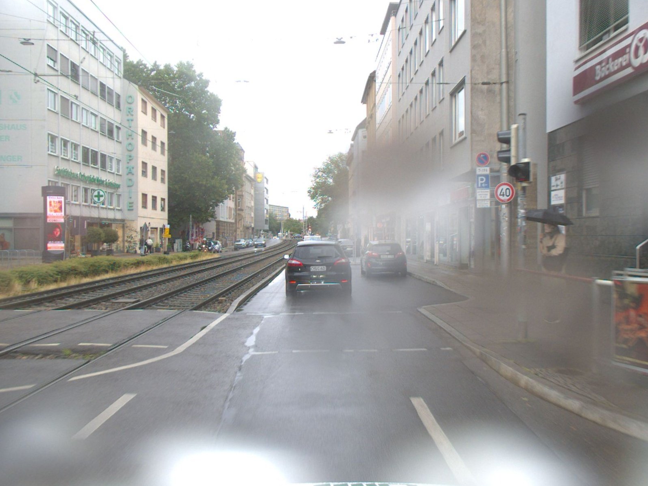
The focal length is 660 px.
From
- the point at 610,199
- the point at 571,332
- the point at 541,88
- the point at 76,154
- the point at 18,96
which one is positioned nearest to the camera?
the point at 571,332

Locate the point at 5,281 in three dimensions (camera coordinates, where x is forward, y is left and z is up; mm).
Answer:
(18180, 8766, -1017)

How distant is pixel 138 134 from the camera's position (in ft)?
223

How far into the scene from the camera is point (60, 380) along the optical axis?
22.7ft

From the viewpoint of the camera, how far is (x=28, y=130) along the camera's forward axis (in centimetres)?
4860

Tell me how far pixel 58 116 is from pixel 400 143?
86.7 feet

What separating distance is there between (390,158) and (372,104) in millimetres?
20490

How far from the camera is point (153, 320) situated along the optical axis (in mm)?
11971

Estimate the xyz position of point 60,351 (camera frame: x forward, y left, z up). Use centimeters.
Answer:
(909, 362, -143)

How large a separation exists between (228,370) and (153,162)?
228 ft

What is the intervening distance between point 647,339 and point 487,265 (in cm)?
1855

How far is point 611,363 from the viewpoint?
272 inches

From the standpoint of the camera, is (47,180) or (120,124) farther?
(120,124)

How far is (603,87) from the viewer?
13.8 metres

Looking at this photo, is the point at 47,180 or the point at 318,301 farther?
the point at 47,180

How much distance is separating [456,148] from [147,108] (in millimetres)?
55294

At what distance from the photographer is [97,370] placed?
24.0 feet

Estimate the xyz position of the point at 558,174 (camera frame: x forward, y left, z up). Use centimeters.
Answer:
(1962, -703, 197)

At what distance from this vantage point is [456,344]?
9.15 m

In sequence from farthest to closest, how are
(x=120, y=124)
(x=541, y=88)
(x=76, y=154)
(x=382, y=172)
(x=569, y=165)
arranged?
1. (x=120, y=124)
2. (x=382, y=172)
3. (x=76, y=154)
4. (x=541, y=88)
5. (x=569, y=165)

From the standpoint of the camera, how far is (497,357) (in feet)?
26.2

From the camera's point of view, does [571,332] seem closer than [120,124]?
Yes

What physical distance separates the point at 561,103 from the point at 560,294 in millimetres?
7027
